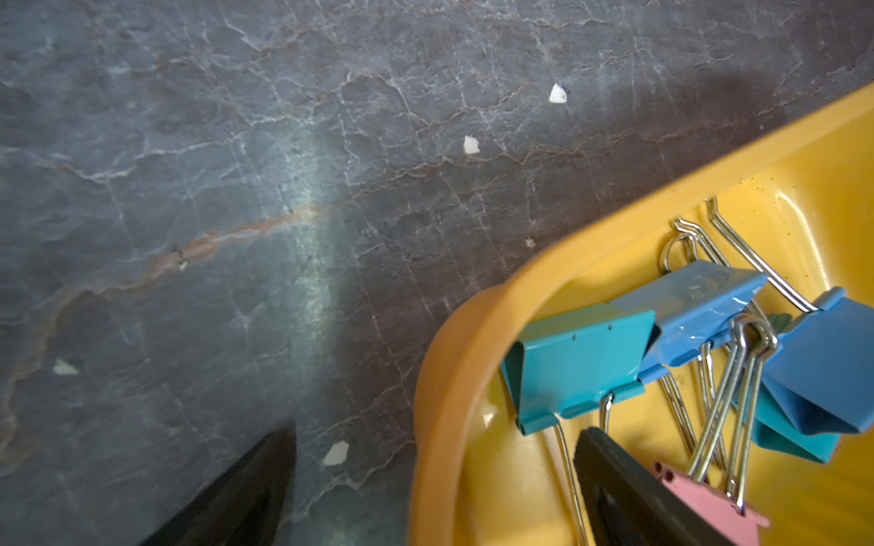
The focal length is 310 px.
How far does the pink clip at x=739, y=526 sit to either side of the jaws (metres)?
0.107 m right
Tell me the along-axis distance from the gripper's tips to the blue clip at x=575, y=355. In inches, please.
0.5 in
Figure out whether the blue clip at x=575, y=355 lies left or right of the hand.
right
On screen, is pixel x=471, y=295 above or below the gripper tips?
above
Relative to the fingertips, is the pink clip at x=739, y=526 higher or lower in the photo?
lower
